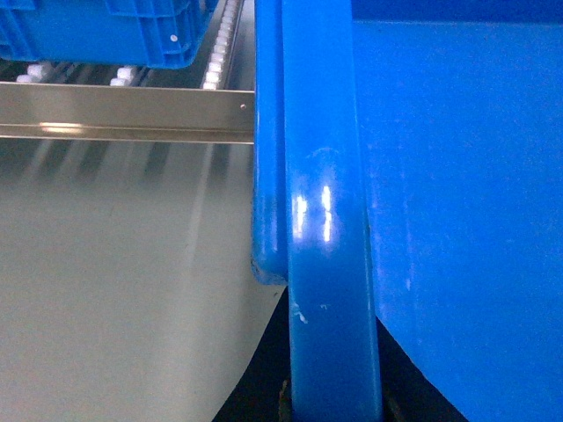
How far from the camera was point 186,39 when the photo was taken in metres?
0.598

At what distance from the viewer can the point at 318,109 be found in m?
0.072

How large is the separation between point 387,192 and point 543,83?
15.0 centimetres

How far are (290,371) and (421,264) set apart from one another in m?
0.178

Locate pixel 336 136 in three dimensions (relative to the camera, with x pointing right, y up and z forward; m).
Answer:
(0.009, 0.016, 0.071)

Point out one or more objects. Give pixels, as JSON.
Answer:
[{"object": "brushed grey metal shelf rail", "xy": [124, 110]}]

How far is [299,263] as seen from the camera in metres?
0.067

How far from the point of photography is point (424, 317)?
21.2cm

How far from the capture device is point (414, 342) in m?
0.207

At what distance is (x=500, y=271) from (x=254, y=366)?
20.9cm

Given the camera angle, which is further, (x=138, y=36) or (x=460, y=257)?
(x=138, y=36)

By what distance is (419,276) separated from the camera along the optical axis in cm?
21.8

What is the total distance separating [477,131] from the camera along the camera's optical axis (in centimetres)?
24.5

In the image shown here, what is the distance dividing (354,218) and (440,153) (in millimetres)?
198

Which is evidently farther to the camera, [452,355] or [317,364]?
[452,355]

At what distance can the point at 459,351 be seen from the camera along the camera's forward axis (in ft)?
0.683

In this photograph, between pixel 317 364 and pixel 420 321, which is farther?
pixel 420 321

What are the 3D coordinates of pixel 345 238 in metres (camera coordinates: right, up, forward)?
(0.010, -0.004, 0.068)
